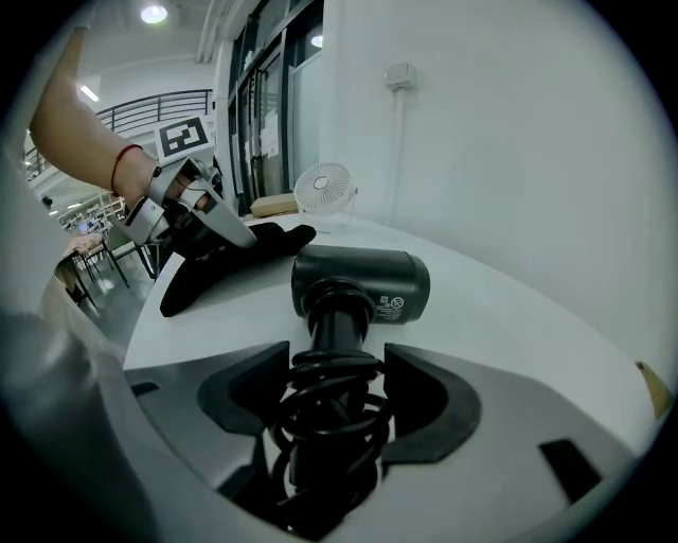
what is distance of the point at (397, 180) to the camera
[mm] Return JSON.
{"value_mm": 465}
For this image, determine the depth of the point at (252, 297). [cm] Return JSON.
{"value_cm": 18.9}
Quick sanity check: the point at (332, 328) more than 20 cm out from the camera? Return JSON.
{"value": false}
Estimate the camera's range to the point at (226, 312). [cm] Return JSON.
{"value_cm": 16.3}
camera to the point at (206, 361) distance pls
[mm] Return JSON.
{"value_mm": 63}
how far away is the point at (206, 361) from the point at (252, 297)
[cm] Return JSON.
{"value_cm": 13.1}
